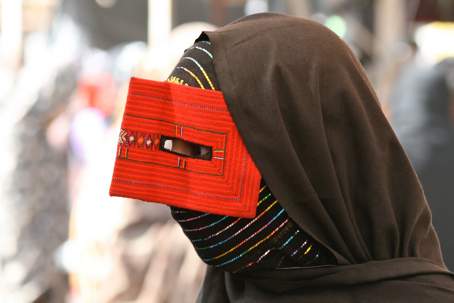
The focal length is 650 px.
At what distance from the camera does the embroidered red mask at (179,170) appear?
1. 10.6 inches
2. 25.5 inches
3. 16.4 inches
2. 25.5 inches
